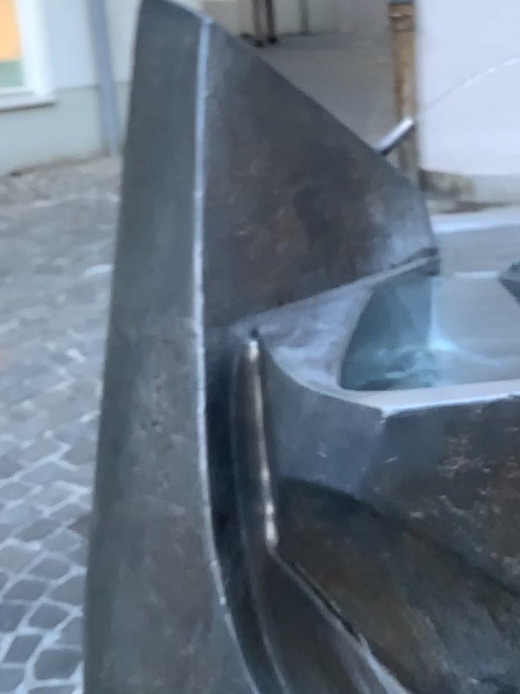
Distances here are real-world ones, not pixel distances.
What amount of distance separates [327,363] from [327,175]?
0.30 m

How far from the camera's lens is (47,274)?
427 cm

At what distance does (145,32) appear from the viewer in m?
1.35

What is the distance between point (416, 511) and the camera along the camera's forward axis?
1041 mm

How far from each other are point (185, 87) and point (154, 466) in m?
0.47

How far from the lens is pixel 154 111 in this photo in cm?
132

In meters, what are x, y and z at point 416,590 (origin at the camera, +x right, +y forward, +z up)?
(0.17, 1.16, -0.26)

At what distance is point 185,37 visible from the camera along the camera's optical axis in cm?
134

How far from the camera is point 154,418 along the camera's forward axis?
4.34 ft

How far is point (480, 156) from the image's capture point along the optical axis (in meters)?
4.73

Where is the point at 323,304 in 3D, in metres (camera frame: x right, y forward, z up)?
(0.08, 1.41, 0.06)

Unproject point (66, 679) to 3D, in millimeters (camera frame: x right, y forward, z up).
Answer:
(-356, 2075, -610)

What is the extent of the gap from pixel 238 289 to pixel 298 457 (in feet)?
1.12

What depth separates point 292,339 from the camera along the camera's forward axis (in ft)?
4.29

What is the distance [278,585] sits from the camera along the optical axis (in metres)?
1.40
